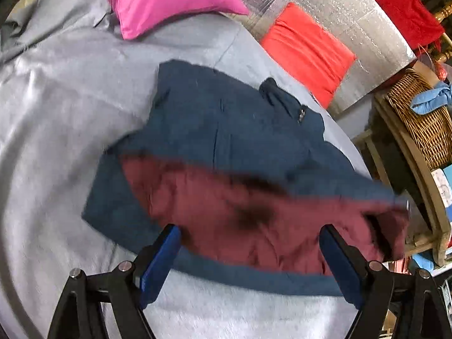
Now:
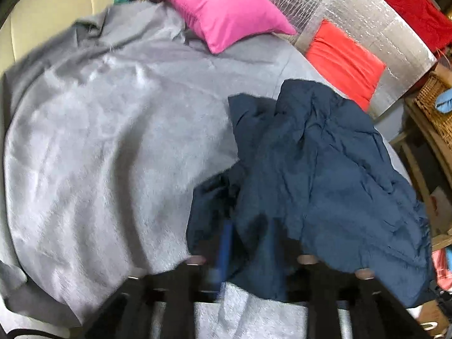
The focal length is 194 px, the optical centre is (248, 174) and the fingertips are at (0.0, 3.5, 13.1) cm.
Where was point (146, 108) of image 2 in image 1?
[18, 135]
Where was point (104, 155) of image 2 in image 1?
out of view
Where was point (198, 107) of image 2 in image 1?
[80, 122]
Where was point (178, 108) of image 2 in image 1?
[54, 127]
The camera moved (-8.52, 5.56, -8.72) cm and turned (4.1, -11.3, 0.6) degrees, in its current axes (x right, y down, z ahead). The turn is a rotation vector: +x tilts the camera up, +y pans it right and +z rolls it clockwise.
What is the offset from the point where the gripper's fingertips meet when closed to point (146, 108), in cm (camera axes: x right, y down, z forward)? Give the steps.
In image 1: (18, 135)
Lens distortion: too large to triangulate
Depth: about 22.6 cm
Right of the camera: about -13.8 cm
Down from the camera: about -8.9 cm
Offset = (right, down, depth) - fingertips = (-13.8, -8.9, 22.6) - (0.0, 3.5, 13.1) = (-13.8, -12.4, 9.5) cm
Between the fingers? no
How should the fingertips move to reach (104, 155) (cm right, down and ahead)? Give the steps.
In image 1: out of view, so can't triangulate
Depth: about 16.7 cm
Right of the camera: about -15.6 cm
Down from the camera: about -2.1 cm
Offset = (right, down, depth) - fingertips = (-15.6, -2.1, 16.7) - (0.0, 3.5, 13.1) = (-15.6, -5.6, 3.6) cm
Between the fingers? no
